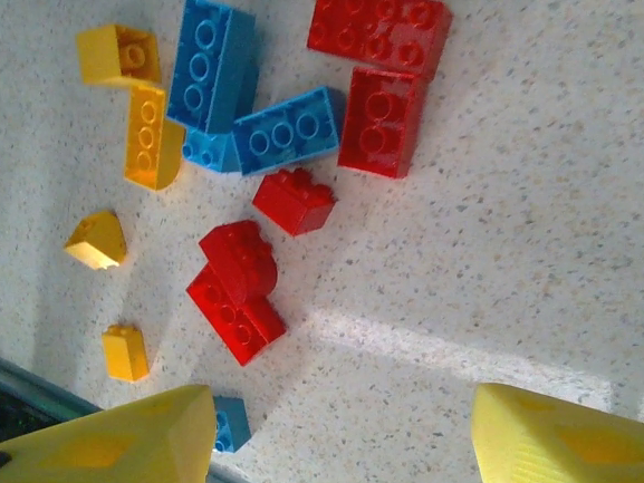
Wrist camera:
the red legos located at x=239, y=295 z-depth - 0.26 metres
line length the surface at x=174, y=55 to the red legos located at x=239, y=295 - 0.16 metres
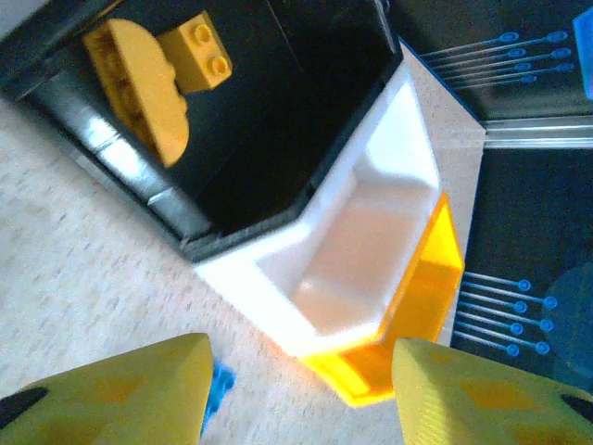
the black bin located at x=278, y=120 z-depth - 0.24 metres
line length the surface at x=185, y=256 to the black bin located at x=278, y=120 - 0.11 metres
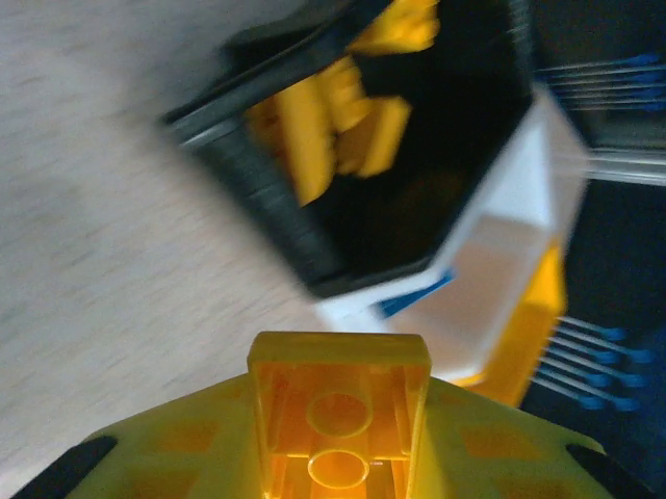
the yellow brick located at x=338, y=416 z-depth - 0.08 metres
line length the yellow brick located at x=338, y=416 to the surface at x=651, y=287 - 0.68 metres
